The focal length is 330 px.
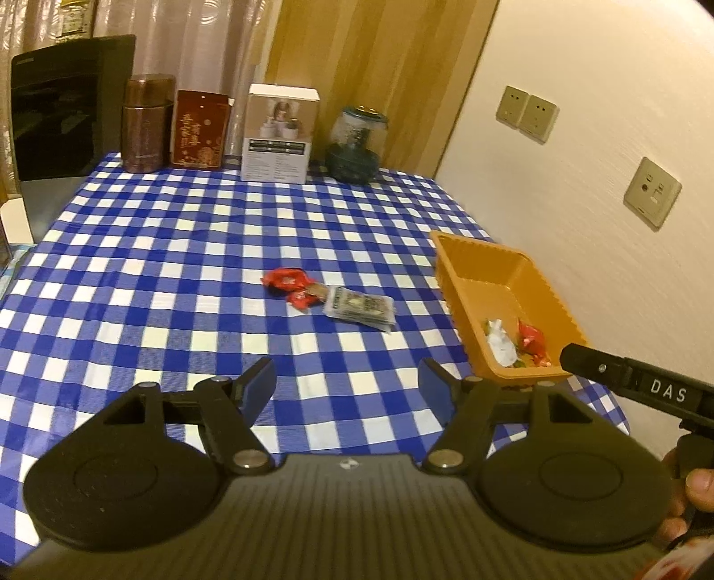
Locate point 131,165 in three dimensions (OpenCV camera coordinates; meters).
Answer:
(-0.433, -0.233, 0.541)

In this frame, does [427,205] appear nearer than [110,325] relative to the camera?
No

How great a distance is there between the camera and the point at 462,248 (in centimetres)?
51.3

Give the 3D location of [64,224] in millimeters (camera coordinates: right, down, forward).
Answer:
(-448, -90, 384)

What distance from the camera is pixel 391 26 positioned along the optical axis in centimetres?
59.0

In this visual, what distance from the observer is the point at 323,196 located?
64.7 cm

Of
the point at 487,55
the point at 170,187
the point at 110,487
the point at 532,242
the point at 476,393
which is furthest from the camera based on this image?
the point at 487,55

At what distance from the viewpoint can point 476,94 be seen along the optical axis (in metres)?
0.715

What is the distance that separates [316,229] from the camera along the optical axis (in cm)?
54.6

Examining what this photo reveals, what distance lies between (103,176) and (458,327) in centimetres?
69.5

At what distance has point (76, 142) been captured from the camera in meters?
0.600

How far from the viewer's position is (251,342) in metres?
0.344

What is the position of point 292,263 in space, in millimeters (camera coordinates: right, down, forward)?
(-75, -24, 464)

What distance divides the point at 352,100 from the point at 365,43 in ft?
0.477

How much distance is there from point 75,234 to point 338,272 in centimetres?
41.6

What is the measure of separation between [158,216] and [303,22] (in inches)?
19.56

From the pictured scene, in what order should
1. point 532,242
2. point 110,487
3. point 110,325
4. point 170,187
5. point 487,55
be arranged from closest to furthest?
point 110,487 → point 110,325 → point 170,187 → point 532,242 → point 487,55

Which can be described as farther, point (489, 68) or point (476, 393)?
point (489, 68)

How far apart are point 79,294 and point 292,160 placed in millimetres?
459

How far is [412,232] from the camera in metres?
0.619

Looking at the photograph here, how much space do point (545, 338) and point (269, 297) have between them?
0.415 meters

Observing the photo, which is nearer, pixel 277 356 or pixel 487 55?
pixel 277 356

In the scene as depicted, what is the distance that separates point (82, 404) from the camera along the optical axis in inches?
8.67
